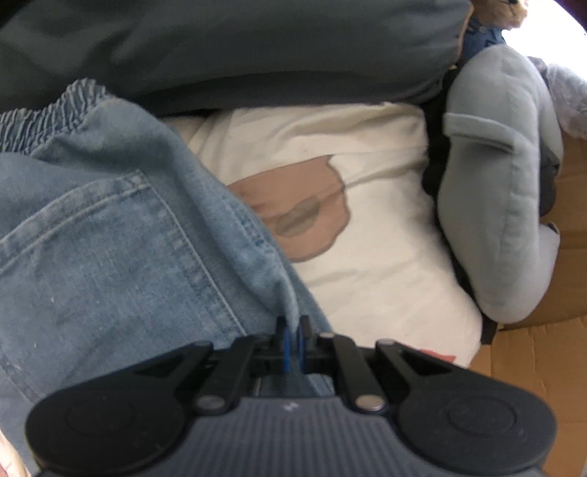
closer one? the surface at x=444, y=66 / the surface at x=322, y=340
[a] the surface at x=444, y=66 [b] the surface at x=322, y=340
b

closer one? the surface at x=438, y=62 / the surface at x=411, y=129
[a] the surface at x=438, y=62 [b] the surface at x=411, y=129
a

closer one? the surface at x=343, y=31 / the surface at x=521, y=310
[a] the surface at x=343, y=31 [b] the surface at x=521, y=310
a

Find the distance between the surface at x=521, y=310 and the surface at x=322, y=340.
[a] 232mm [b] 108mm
a

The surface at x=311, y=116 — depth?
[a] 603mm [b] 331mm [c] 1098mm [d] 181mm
d

